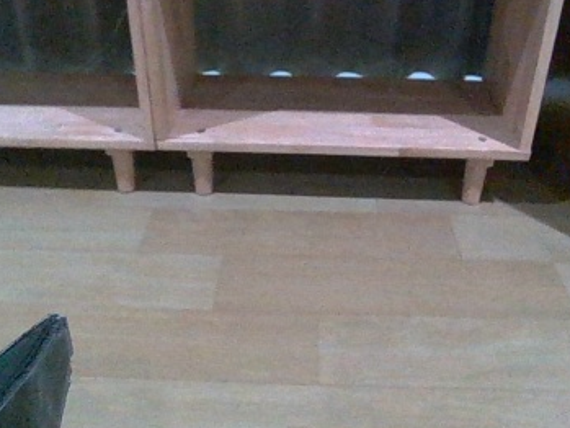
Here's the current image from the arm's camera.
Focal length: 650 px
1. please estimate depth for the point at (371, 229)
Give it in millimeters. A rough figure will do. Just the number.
1030
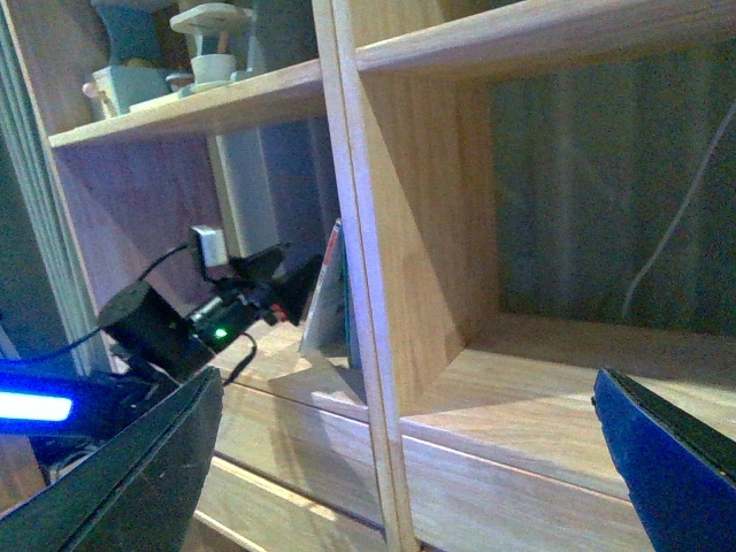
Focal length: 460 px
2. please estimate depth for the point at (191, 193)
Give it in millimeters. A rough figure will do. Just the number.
903
